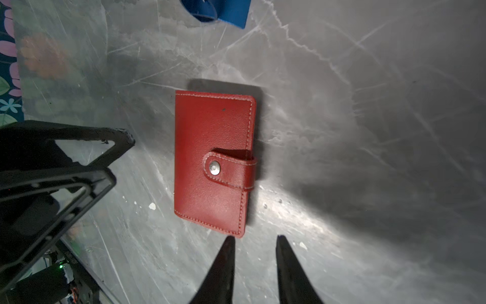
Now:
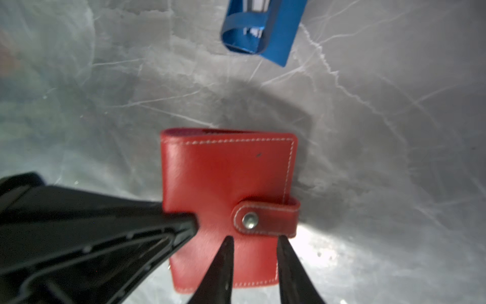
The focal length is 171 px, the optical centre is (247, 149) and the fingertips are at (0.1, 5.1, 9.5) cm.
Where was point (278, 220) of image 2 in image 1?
[235, 171]
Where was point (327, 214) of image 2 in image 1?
[285, 162]
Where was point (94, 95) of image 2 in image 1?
[109, 78]
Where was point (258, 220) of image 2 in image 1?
[220, 169]
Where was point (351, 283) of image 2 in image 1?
[308, 226]
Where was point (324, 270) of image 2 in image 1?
[285, 216]
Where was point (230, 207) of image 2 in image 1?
[203, 155]
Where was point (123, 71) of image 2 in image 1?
[128, 54]
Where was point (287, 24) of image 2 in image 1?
out of view
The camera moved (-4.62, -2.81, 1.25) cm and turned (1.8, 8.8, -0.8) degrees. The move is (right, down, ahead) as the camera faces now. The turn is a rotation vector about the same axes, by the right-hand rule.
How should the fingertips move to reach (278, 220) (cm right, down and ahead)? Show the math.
Match in image 1: (235, 171)
Lens distortion: small
Corrected for the turn = (235, 171) rotated by (-1.8, -8.8, 0.8) degrees = (208, 177)
Parallax in x = 208 - 278 = -70 px
Pixels from centre = 208 - 247 = -39 px
Depth = (focal length · move right - pixels from centre · move ahead) / parallax = (171 · (-4.62) - (-39) · 1.25) / (-70) = (-790.02 - (-48.75)) / (-70) = -741.27 / (-70) = 10.6 cm
Right of the camera ≈ 1.9 cm
Down from the camera ≈ 4.1 cm
Offset = (right, down, depth) - fingertips = (1.9, 4.1, 10.6) - (0.1, 5.1, 9.5) = (1.8, -1.0, 1.1) cm
Is that point where the fingertips would close? maybe
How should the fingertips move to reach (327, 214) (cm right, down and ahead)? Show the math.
Match in image 1: (285, 162)
Lens distortion: small
Corrected for the turn = (285, 162) rotated by (-1.8, -8.8, 0.8) degrees = (258, 167)
Parallax in x = 258 - 327 = -69 px
Pixels from centre = 258 - 247 = 11 px
Depth = (focal length · move right - pixels from centre · move ahead) / parallax = (171 · (-4.62) - 11 · 1.25) / (-69) = (-790.02 - 13.75) / (-69) = -803.77 / (-69) = 11.6 cm
Right of the camera ≈ 5.4 cm
Down from the camera ≈ 4.2 cm
Offset = (right, down, depth) - fingertips = (5.4, 4.2, 11.6) - (0.1, 5.1, 9.5) = (5.3, -0.9, 2.1) cm
Is that point where the fingertips would close? no
